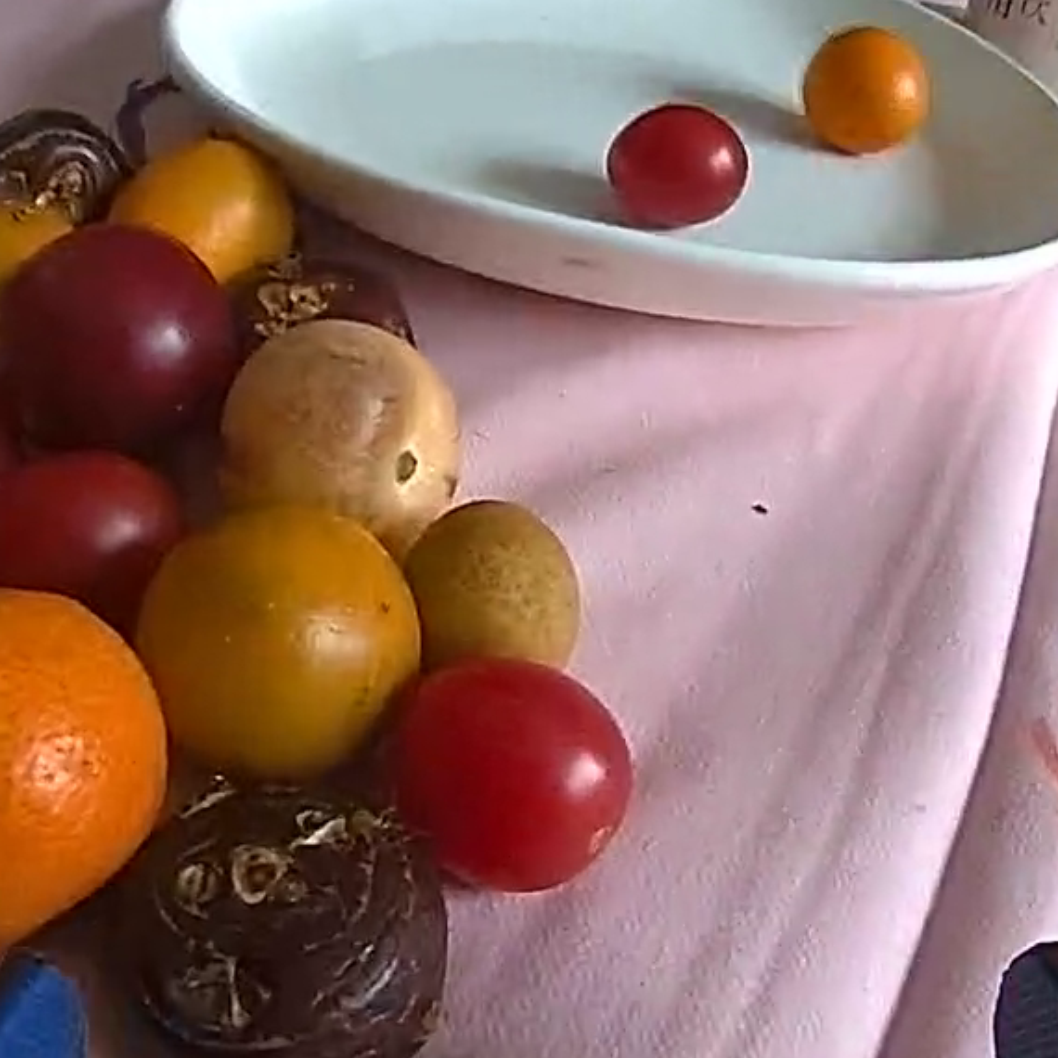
What horizontal direction, left or right, takes the dark brown wrinkled fruit near column 283, row 917 to the red tomato near column 511, row 767 in this picture? -> right
From the red tomato near column 511, row 767, is the white plate near column 438, row 64 down or up in the frame? -> up
Is the red tomato near column 511, row 767 less than 0.01 metres in width? Return a boolean. -> false
If the dark brown wrinkled fruit near column 283, row 917 were pushed to the white plate near column 438, row 64, would it move closer to the viewer or farther from the viewer? -> farther
Image-space vertical direction needed to move the white plate near column 438, row 64 onto the dark brown wrinkled fruit near column 283, row 917: up or down? -> down
